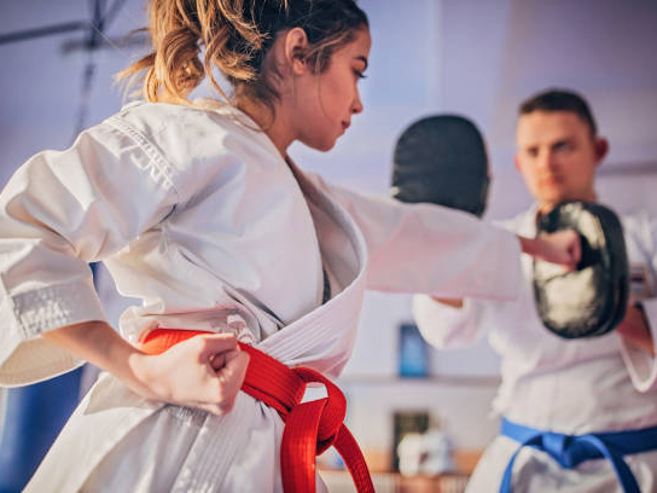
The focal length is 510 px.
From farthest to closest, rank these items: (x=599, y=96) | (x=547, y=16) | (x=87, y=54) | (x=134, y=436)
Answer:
(x=599, y=96) → (x=547, y=16) → (x=87, y=54) → (x=134, y=436)

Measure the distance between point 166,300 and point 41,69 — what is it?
0.72m

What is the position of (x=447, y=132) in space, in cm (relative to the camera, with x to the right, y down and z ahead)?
(24, -23, 105)

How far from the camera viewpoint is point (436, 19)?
2.08 metres

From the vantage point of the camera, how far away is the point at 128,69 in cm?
68

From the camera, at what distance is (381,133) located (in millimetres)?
3278

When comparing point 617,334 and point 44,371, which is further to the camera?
point 617,334

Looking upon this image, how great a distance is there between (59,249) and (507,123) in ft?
9.59

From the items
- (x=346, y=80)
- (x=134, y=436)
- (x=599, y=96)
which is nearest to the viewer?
(x=134, y=436)

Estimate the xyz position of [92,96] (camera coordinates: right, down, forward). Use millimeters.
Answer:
(-477, -304, 1029)

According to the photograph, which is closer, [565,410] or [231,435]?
[231,435]

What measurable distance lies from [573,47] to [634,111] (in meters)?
0.69

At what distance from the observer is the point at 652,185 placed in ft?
9.46

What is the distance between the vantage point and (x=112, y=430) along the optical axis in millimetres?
491

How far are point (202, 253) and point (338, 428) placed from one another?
0.26m

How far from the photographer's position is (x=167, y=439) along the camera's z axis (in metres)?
0.50

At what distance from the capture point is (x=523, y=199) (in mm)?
3306

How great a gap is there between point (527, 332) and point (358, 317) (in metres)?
0.80

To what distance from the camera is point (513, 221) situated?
164cm

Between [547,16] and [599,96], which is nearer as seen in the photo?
[547,16]

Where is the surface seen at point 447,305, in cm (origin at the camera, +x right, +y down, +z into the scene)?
(29, 14, 123)

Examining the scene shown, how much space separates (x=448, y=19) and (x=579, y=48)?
702 millimetres

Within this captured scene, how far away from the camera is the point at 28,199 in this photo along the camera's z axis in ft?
1.52
